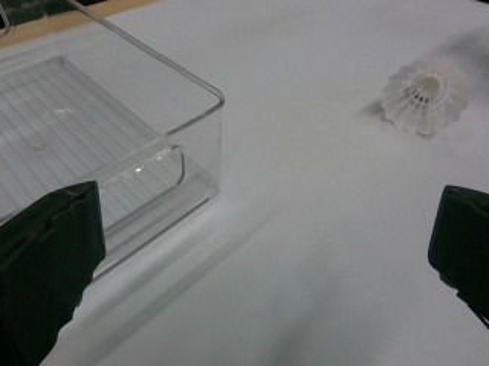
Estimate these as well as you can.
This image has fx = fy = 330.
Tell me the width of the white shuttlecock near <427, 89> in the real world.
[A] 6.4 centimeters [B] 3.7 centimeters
A
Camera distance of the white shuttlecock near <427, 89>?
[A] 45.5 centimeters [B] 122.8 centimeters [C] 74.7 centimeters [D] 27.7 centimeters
D
